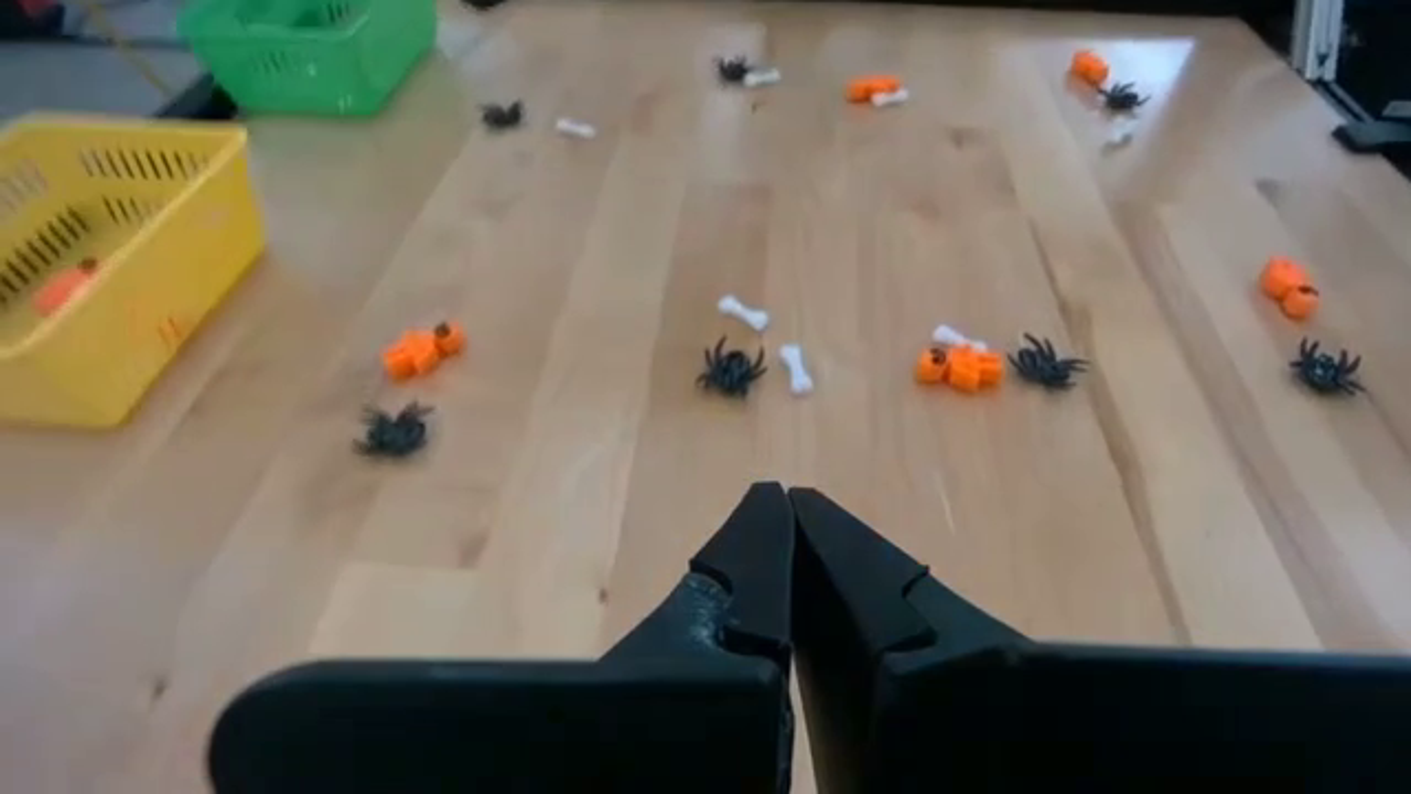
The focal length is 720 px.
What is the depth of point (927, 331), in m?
0.32
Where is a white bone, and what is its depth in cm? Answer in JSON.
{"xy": [752, 316], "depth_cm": 32.1}
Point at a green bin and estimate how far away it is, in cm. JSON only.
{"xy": [300, 56], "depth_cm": 41.4}
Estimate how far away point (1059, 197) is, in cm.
39.5
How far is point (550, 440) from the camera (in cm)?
27.3
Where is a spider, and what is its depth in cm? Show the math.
Location: (1041, 367)
Endpoints: (1019, 349), (1069, 377)
Size in pixels = √((1069 − 1019)² + (377 − 349)²) = 57 px
Physical size ≈ 2.3 cm
Depth = focal length × physical size / size in pixels = 720 × 2.3 / 57 = 29.1 cm
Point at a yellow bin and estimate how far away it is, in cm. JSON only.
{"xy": [124, 190], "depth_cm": 34.9}
